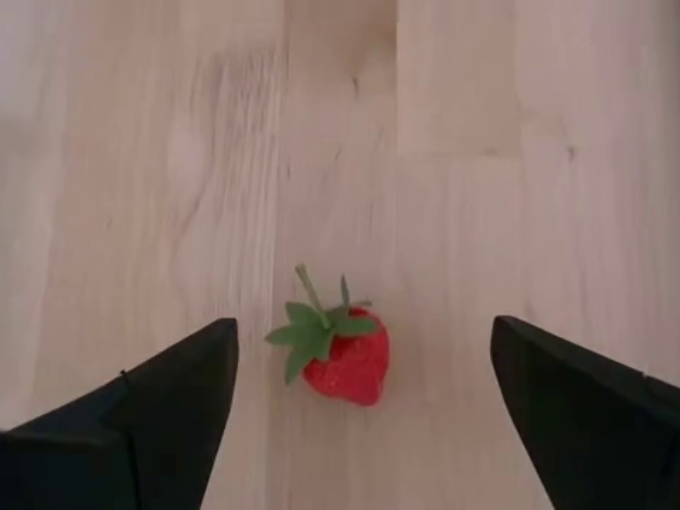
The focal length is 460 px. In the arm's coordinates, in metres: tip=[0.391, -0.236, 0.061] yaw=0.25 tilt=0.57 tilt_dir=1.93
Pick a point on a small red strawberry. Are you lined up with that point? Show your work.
Small red strawberry: at (346, 359)
Where the gripper would land: (361, 338)
Offset right in the picture ≈ -0.005 m
Offset up in the picture ≈ -0.006 m
Picture right, in the arm's axes = (cos(yaw), sin(yaw)) = (cos(0.25), sin(0.25)) = (0.969, 0.247)
Picture up, in the arm's axes = (-sin(yaw), cos(yaw)) = (-0.247, 0.969)
Move = offset right × picture right + offset up × picture up = -0.005 × (0.969, 0.247) + (-0.006) × (-0.247, 0.969) = (-0.003, -0.007) m
New position = tip + move = (0.391, -0.236) + (-0.003, -0.007) = (0.388, -0.243) m
Length of the move = √((-0.003)² + (-0.007)²) = 0.008 m
Lined up (within 0.02 m)? 0.008 < 0.02, so yes
